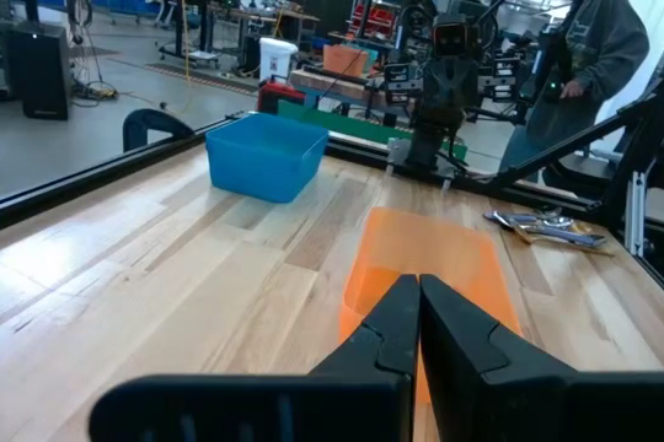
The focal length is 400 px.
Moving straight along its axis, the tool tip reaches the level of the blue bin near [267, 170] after 39.5 cm.
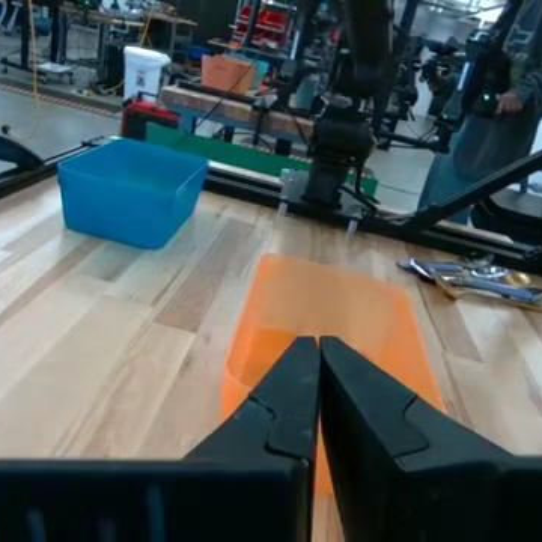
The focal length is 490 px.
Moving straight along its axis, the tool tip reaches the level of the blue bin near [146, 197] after 39.1 cm.
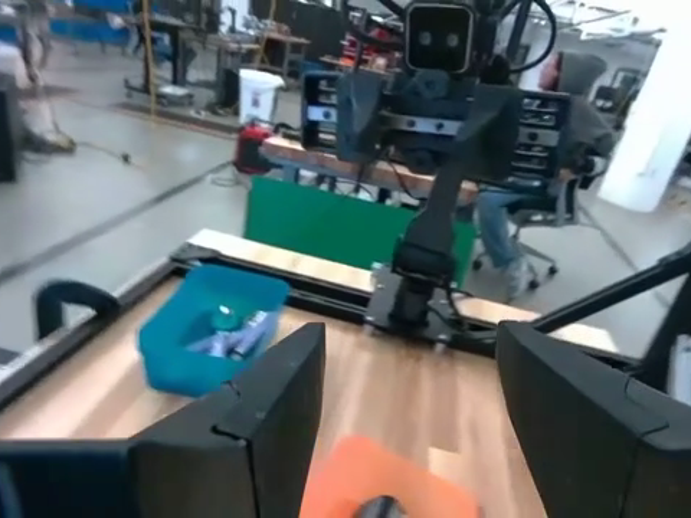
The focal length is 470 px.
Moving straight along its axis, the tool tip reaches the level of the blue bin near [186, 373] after 31.6 cm.
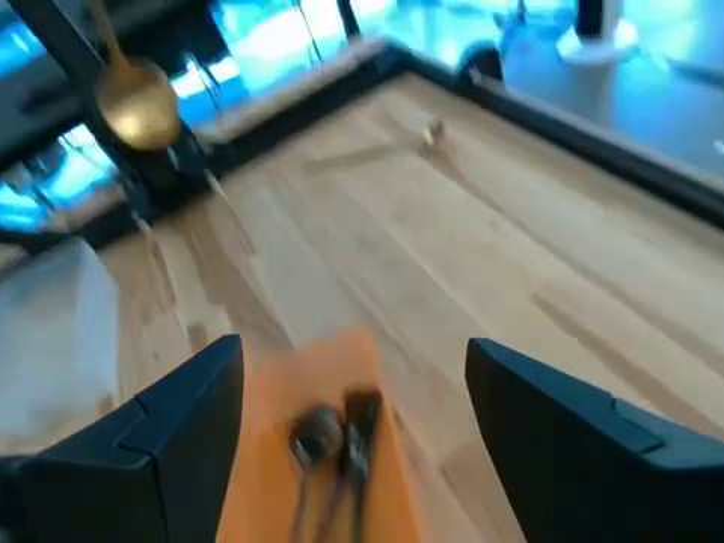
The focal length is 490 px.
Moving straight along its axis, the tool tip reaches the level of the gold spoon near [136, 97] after 17.0 cm.
